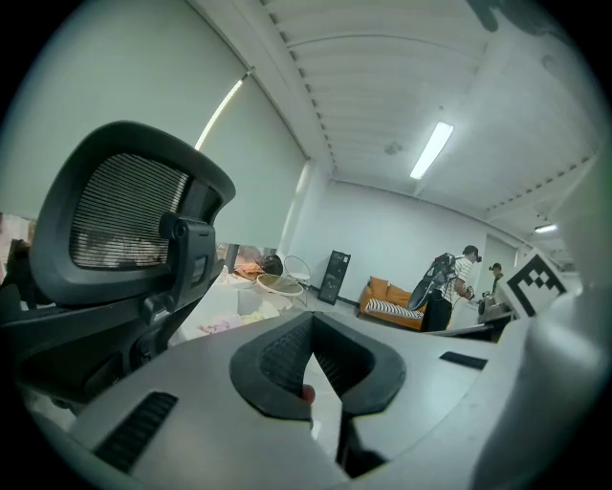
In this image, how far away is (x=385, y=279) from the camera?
9.153ft

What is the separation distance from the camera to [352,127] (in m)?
1.741

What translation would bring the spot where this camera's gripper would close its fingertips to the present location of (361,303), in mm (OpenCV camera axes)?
(1028, 1074, 2444)

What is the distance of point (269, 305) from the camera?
1383 millimetres

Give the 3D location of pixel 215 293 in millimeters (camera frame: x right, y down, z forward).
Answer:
(-808, 422, 1100)

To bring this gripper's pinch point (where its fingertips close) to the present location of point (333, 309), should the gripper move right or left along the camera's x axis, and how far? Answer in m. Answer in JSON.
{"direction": "right", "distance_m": 0.463}

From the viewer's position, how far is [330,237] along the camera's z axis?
3207 millimetres

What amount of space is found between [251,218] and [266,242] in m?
0.511

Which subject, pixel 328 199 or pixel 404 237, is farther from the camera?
pixel 328 199

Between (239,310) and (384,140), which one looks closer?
(239,310)

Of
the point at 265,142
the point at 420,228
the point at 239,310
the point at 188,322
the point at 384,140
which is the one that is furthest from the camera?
the point at 420,228

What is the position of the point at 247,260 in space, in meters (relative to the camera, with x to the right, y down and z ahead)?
(-0.995, 0.255, 2.244)

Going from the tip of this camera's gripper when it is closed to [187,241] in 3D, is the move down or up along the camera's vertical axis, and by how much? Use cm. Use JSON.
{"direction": "up", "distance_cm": 5.8}

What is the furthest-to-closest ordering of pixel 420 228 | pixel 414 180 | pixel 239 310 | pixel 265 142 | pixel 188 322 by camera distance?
pixel 420 228, pixel 414 180, pixel 265 142, pixel 239 310, pixel 188 322

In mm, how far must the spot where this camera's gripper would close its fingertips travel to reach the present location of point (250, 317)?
1325

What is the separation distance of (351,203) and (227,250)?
2656 mm

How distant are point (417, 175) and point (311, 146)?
176.7cm

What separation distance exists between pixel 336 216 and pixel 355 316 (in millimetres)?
2119

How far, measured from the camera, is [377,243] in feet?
9.497

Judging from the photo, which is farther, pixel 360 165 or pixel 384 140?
pixel 360 165

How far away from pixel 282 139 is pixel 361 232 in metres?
2.322

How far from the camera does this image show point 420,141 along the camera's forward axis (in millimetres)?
1440

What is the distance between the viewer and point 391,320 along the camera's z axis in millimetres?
2177

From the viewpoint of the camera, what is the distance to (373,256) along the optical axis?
2905 mm

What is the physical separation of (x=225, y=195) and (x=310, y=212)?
2.599m

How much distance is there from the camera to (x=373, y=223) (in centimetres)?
293.6

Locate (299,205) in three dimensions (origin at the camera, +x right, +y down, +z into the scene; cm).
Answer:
(-14.1, -69.2, 243.0)
